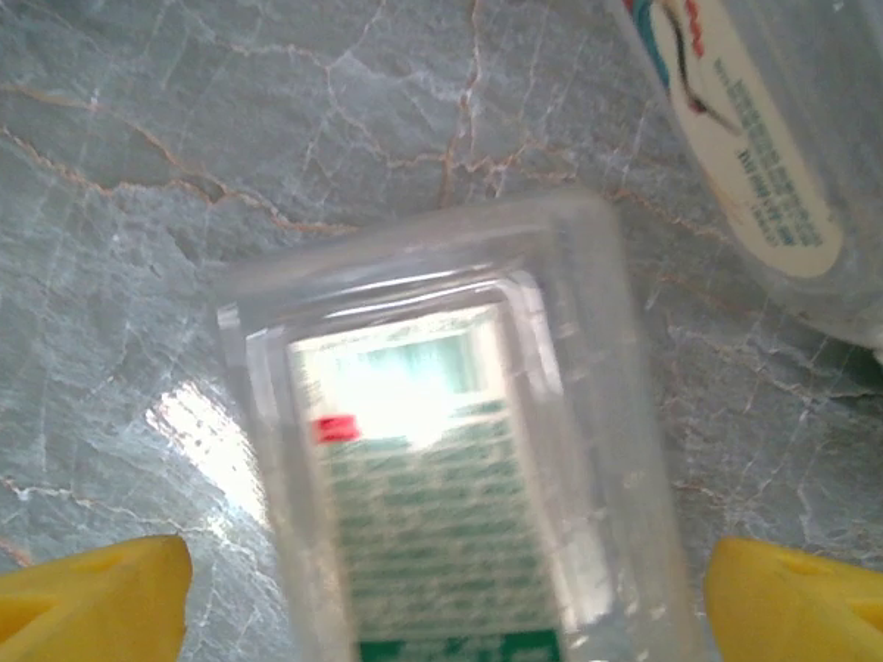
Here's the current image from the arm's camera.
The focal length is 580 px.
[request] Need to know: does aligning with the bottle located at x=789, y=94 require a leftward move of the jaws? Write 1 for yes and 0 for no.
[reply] 0
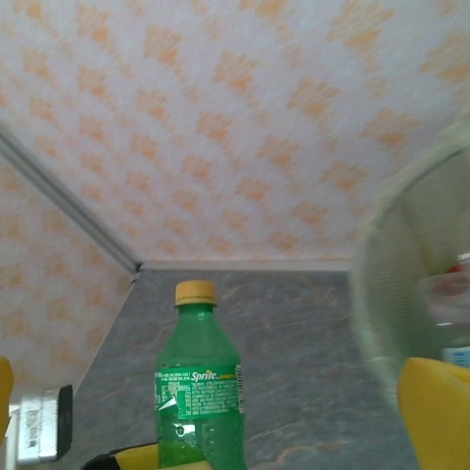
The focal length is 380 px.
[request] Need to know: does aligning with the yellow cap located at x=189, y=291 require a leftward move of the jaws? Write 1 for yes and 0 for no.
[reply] 1
